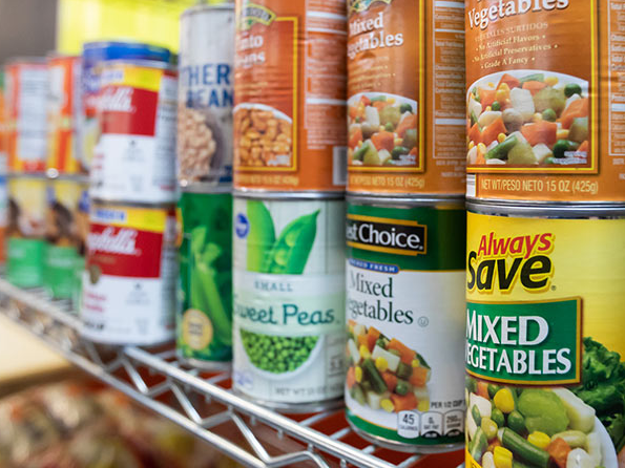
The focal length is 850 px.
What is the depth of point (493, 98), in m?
0.34
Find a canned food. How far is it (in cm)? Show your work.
Position in the image: (404, 323)
Edge pixels: (402, 201), (409, 449)
Apparent size = sqrt((409 - 402)^2 + (449 - 201)^2) = 248 px
Real size ≈ 11.5 cm
Distance from the camera = focal length * real size / apparent size = 850 * 11.5 / 248 = 39.4 cm
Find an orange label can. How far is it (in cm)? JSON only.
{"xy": [405, 72], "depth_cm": 39.5}
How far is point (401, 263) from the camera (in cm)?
39.5
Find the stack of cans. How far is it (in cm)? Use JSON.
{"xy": [404, 196], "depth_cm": 39.4}
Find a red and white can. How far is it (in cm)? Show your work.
Position in the image: (136, 133)
Edge pixels: (132, 201), (140, 61)
Apparent size = sqrt((140 - 132)^2 + (201 - 61)^2) = 140 px
Real size ≈ 8.7 cm
Distance from the camera = focal length * real size / apparent size = 850 * 8.7 / 140 = 52.8 cm
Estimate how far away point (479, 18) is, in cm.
35.4
